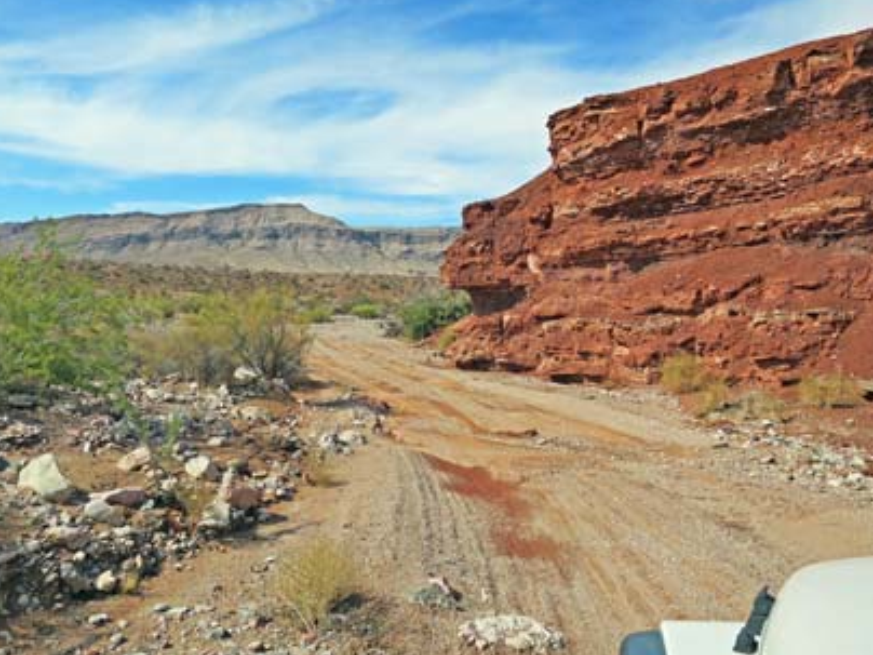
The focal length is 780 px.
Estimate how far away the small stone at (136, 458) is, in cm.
745.7
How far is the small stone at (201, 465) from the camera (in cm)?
760.0
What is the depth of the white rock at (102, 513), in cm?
592.2
